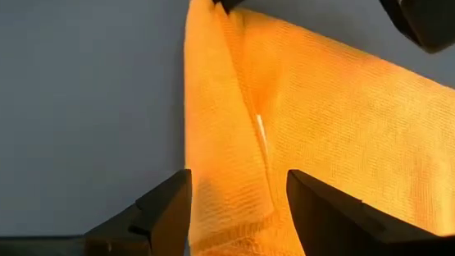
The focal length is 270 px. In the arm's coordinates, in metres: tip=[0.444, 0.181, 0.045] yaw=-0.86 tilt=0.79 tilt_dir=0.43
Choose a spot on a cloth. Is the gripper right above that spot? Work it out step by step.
Cloth: pixel (301, 105)
Where the gripper would land: (231, 185)
Offset right in the picture: about 0.054 m
Offset up in the picture: about 0.058 m
Picture right, in the arm's axes = (cos(yaw), sin(yaw)) = (cos(-0.86), sin(-0.86)) = (0.652, -0.758)
Picture up, in the arm's axes = (-sin(yaw), cos(yaw)) = (0.758, 0.652)
Move = offset right * picture right + offset up * picture up = 0.054 * (0.652, -0.758) + 0.058 * (0.758, 0.652) = (0.079, -0.003) m
New position = tip + move = (0.444, 0.181) + (0.079, -0.003) = (0.523, 0.178) m
Distance to move = sqrt(0.079^2 + (-0.003)^2) = 0.079 m
Lined up (within 0.02 m)? 0.079 >= 0.02, so no
